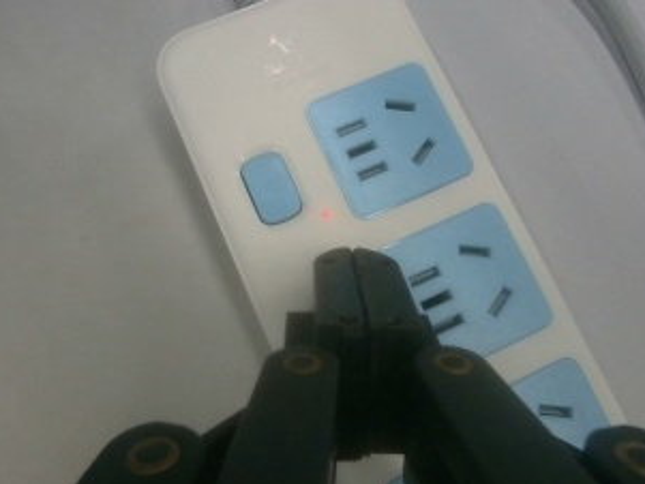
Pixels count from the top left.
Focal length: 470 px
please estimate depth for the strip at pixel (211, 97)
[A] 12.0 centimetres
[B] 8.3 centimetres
[A]

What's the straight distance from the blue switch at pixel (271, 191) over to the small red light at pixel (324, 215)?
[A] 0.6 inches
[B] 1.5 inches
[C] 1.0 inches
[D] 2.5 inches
[A]

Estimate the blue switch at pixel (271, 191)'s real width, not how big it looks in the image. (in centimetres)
1.1 centimetres

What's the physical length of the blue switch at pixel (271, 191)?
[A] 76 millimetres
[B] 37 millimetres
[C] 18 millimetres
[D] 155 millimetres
[C]

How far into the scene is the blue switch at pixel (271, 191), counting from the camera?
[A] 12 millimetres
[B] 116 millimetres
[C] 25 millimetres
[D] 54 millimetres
[B]

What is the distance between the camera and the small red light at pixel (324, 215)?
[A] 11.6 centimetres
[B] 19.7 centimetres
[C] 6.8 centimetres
[A]

